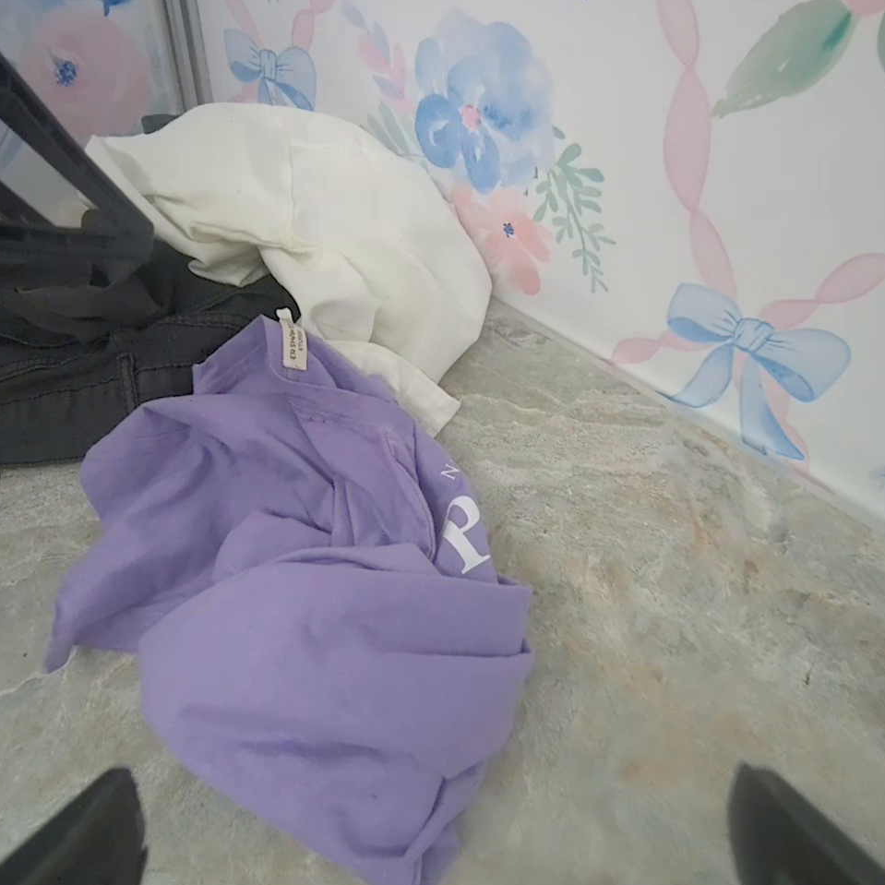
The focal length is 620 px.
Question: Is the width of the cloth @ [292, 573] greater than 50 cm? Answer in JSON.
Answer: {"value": false}

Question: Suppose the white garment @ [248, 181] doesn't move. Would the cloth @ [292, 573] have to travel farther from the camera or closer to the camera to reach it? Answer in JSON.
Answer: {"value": "farther"}

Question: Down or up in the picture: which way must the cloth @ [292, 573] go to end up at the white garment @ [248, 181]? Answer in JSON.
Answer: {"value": "up"}

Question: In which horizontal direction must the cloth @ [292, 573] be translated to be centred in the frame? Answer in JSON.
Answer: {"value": "right"}

